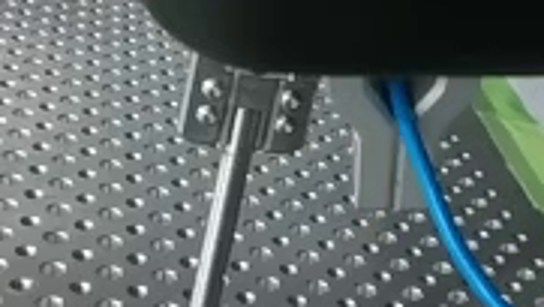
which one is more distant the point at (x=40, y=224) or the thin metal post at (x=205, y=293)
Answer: It would be the point at (x=40, y=224).
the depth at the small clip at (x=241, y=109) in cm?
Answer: Somewhere near 22.2 centimetres.
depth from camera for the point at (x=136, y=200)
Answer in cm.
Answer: The camera is 39.0 centimetres from the point at (x=136, y=200).
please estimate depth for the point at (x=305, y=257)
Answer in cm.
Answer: 38.0 centimetres, roughly.
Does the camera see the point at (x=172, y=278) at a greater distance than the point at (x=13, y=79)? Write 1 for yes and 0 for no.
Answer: 0
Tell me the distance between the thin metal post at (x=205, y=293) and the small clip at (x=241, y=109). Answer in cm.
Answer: It's about 5.6 centimetres.
